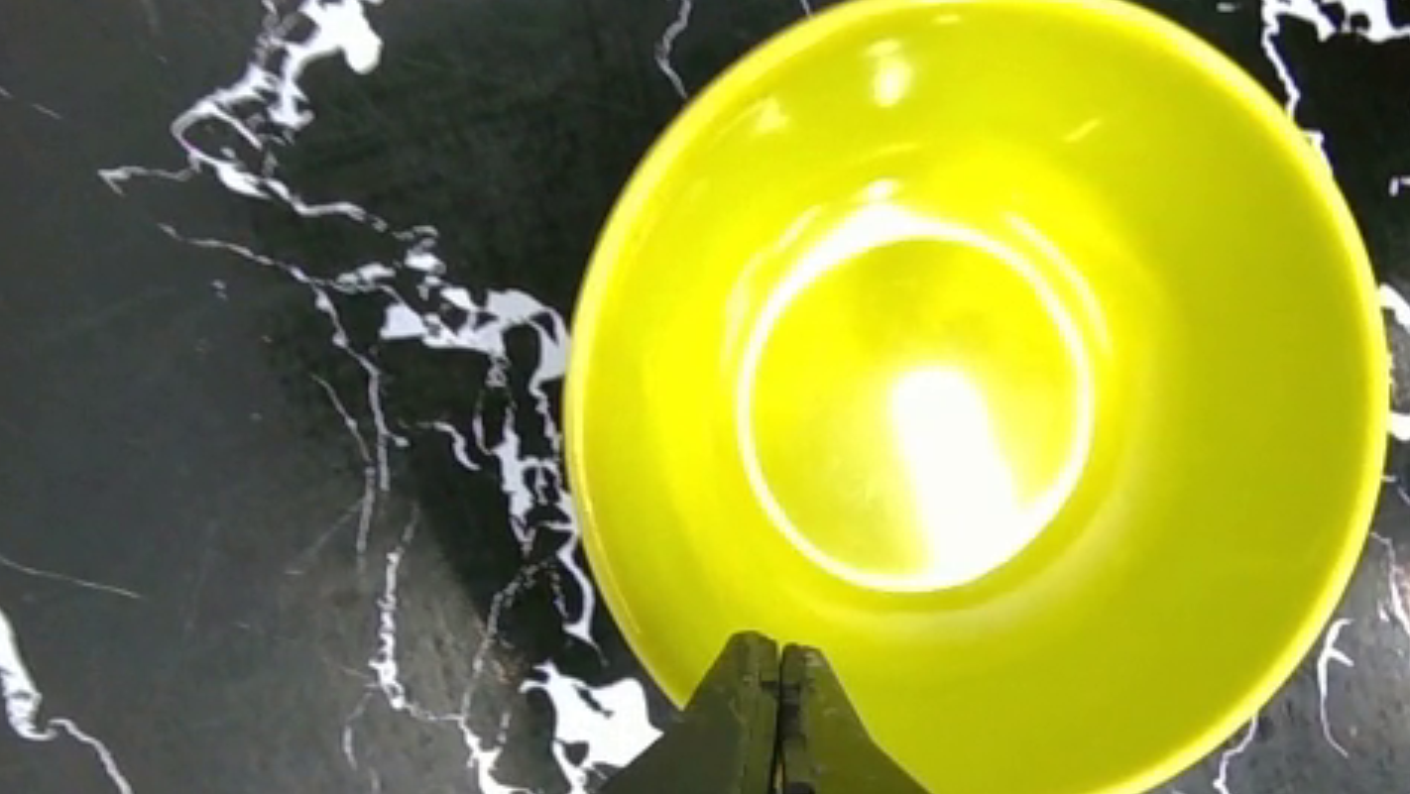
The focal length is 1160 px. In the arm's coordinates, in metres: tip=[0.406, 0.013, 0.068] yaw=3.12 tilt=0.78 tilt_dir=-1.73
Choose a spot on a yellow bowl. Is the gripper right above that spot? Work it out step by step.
Yellow bowl: at (980, 379)
Spot straight below the gripper: (786, 675)
Error right in the picture ≈ 0.038 m
Error up in the picture ≈ 0.040 m
Picture right, in the arm's axes = (cos(yaw), sin(yaw)) = (cos(3.12), sin(3.12)) = (-1.000, 0.022)
Picture up, in the arm's axes = (-sin(yaw), cos(yaw)) = (-0.022, -1.000)
Move = error right · picture right + error up · picture up = 0.038 · (-1.000, 0.022) + 0.040 · (-0.022, -1.000) = (-0.039, -0.039) m
Goal = tip + move = (0.406, 0.013) + (-0.039, -0.039) = (0.367, -0.026) m
Distance to move = √((-0.039)² + (-0.039)²) = 0.055 m
Lined up (within 0.02 m)? 0.055 ≥ 0.02, so no
